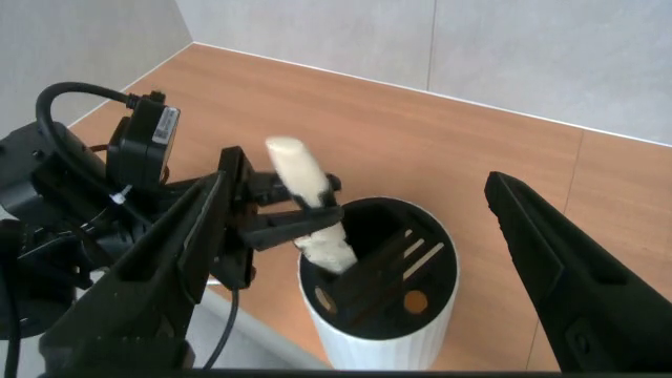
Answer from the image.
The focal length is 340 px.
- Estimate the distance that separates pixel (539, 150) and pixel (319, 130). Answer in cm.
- 43.4 cm
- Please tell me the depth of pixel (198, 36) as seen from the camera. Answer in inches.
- 40.1 in
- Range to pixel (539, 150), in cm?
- 62.3 cm
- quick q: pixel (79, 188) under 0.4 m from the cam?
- yes
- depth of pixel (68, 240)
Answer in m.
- 0.282 m
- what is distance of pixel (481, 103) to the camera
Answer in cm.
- 70.3 cm
